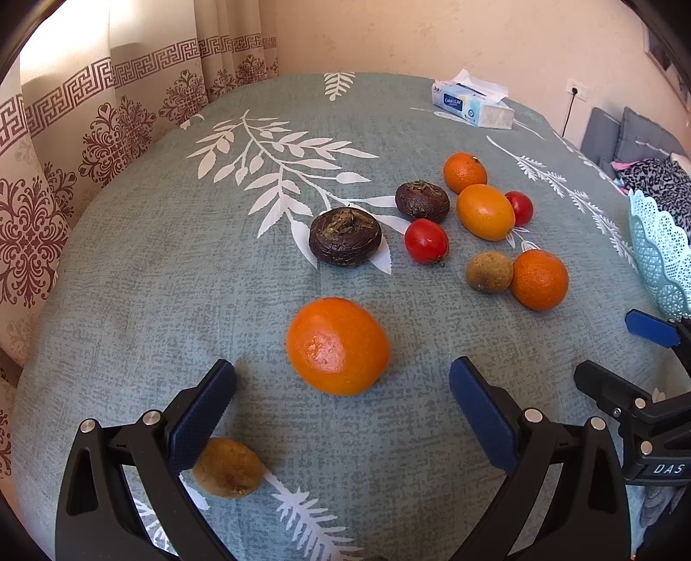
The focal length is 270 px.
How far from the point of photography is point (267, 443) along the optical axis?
9.5cm

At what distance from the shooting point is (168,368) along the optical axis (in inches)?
4.32

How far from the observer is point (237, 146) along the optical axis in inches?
10.11

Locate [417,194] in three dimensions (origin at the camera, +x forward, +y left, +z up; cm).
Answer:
(16.7, -5.1, 6.1)

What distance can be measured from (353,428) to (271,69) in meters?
1.208

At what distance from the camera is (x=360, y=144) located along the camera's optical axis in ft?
0.834

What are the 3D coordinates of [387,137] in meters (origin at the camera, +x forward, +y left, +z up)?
(0.267, -0.051, 0.168)

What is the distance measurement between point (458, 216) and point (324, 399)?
0.160 m

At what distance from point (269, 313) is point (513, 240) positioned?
0.179 m

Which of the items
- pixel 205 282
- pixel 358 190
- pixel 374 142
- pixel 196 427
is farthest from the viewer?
pixel 374 142

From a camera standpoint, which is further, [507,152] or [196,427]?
[507,152]

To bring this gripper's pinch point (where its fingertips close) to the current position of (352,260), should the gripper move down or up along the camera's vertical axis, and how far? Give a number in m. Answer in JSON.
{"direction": "up", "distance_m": 0.049}

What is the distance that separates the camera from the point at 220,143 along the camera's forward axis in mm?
260

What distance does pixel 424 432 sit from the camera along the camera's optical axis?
0.097m

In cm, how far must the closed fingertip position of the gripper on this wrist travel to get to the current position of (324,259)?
5.3

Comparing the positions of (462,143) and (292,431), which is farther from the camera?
(462,143)

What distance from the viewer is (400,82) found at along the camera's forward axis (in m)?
0.413

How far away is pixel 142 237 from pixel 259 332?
0.137 meters

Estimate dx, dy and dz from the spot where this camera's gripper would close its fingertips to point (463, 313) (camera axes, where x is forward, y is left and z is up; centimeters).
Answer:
(0.1, -6.5, 2.0)

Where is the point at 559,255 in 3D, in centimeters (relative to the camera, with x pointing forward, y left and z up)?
(16.2, -17.7, 2.4)

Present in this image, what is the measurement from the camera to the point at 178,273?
147mm

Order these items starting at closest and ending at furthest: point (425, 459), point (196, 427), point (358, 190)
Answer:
point (196, 427) → point (425, 459) → point (358, 190)

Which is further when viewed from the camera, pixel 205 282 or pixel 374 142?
pixel 374 142

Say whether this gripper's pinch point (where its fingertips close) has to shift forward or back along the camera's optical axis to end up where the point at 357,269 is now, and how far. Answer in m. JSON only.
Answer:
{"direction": "forward", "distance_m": 0.023}

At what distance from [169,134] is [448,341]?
0.451 meters

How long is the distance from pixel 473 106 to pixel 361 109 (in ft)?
0.574

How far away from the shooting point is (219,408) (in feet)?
0.290
